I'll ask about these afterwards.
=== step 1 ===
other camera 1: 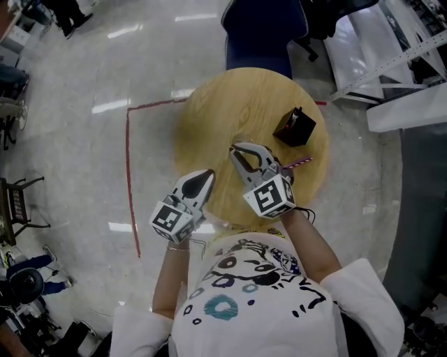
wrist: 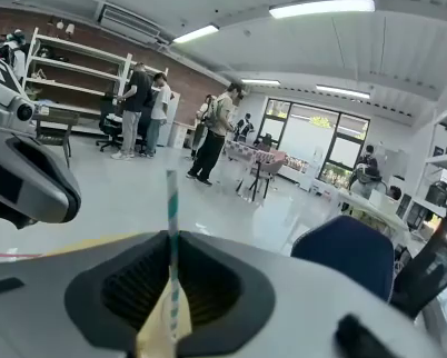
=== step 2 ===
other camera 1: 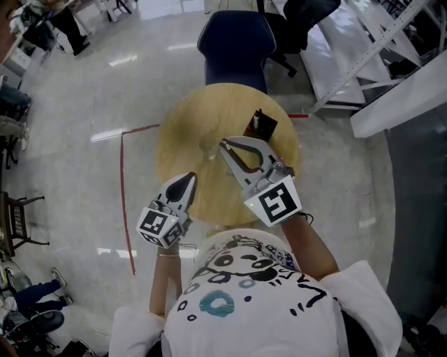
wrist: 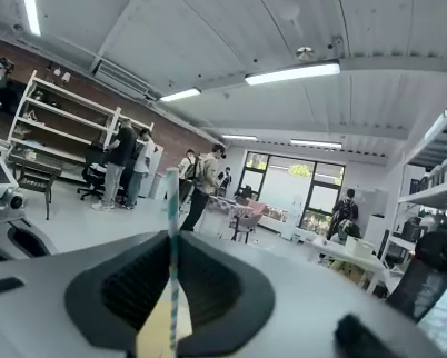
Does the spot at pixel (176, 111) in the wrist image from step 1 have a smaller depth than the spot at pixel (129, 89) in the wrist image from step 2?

No

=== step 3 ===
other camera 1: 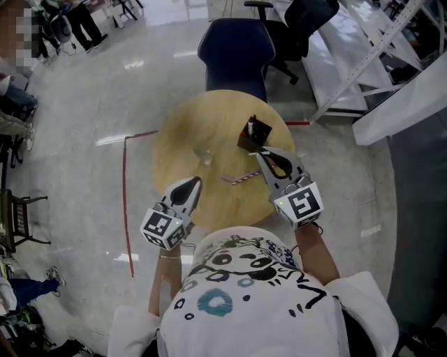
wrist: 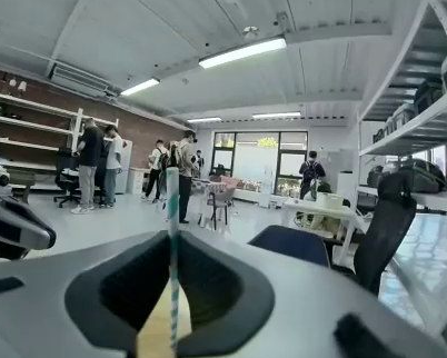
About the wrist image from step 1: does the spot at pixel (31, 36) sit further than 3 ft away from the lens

Yes

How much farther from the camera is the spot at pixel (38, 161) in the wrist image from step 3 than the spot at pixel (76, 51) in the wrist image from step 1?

1.0 ft

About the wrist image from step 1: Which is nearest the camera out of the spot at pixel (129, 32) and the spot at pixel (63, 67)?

The spot at pixel (63, 67)

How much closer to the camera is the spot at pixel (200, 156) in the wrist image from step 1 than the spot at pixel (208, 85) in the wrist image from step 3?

2.1 ft

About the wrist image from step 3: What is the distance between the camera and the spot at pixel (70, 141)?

9.4 ft

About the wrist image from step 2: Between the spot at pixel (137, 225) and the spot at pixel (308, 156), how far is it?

17.5 ft

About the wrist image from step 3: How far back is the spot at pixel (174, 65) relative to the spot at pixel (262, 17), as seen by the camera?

3.6 ft

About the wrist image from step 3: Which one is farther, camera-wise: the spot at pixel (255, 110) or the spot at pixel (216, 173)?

The spot at pixel (216, 173)

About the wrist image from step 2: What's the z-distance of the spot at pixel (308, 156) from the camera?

18.1 ft

